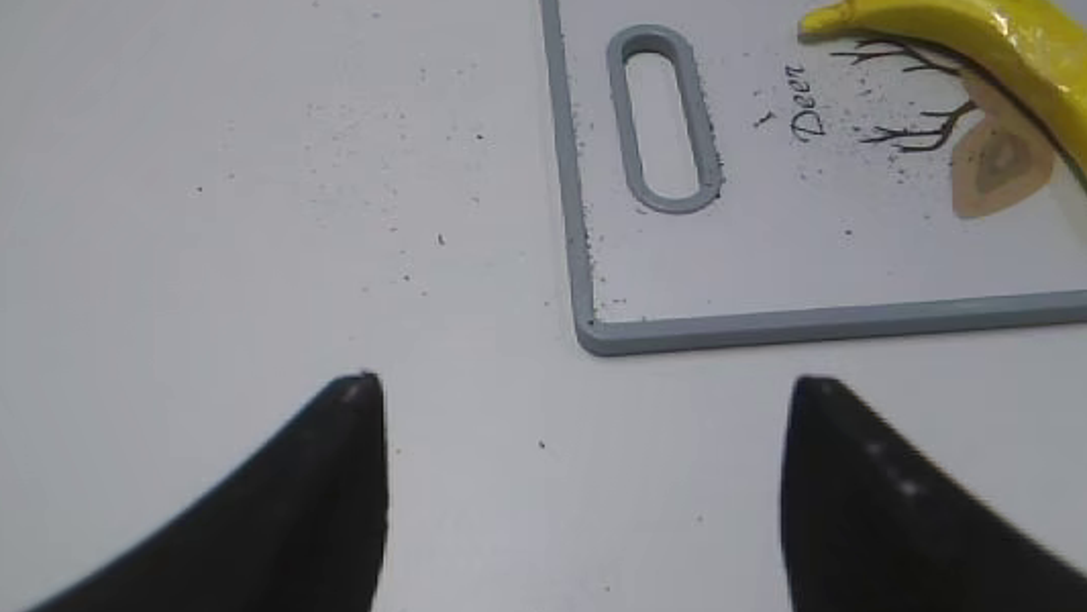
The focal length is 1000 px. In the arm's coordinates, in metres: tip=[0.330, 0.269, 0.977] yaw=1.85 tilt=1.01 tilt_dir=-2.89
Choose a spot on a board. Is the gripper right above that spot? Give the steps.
Board: pixel (765, 262)
Spot straight below the gripper: below the picture
Gap right in the picture ≈ 0.084 m
Gap up in the picture ≈ 0.168 m
Picture right, in the arm's axes = (cos(yaw), sin(yaw)) = (cos(1.85), sin(1.85)) = (-0.276, 0.961)
Picture up, in the arm's axes = (-sin(yaw), cos(yaw)) = (-0.961, -0.276)
Move = gap right * picture right + gap up * picture up = 0.084 * (-0.276, 0.961) + 0.168 * (-0.961, -0.276) = (-0.185, 0.034) m
New position = tip + move = (0.330, 0.269) + (-0.185, 0.034) = (0.145, 0.303) m
Distance to move = sqrt((-0.185)^2 + 0.034^2) = 0.188 m
Lined up (within 0.02 m)? 0.188 >= 0.02, so no
